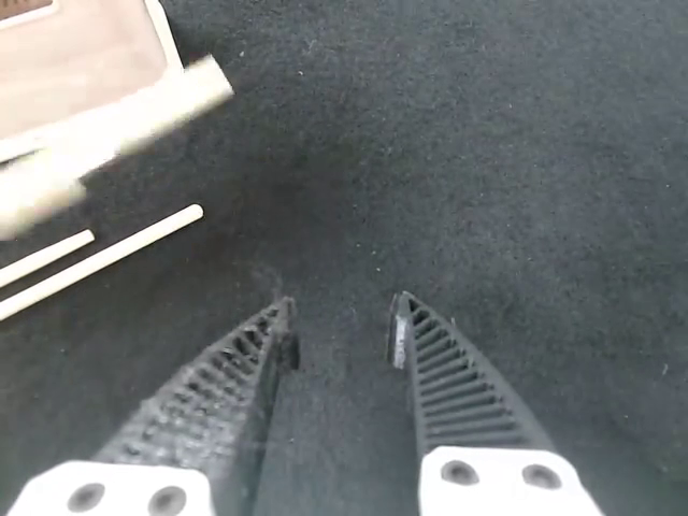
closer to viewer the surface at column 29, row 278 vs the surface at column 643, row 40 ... the surface at column 29, row 278
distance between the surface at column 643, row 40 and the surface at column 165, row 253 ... 22.5 cm
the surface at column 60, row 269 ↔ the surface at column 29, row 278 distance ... 1.2 cm
